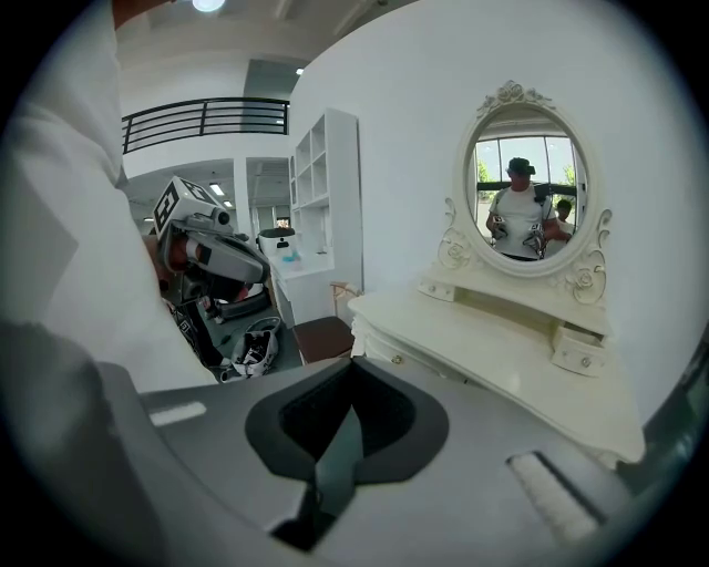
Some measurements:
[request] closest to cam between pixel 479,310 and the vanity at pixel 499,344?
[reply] the vanity at pixel 499,344
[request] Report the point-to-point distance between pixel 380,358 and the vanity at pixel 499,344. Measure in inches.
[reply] 14.9 in
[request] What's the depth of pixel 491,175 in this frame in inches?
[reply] 19.1 in
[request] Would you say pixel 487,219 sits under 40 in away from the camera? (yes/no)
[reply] yes
